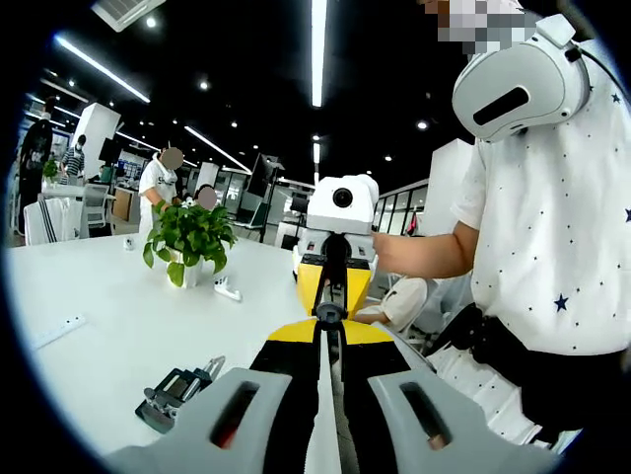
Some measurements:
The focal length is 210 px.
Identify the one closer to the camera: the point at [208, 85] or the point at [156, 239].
point at [156, 239]

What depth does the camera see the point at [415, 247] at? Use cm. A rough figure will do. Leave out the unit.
34

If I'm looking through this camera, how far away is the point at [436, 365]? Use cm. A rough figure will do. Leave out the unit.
22

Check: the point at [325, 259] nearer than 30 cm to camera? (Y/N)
Y

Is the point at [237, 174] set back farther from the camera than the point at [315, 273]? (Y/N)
Y

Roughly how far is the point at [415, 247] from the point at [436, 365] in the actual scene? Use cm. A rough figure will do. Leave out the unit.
20

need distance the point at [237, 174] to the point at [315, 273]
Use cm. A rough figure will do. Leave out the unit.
578

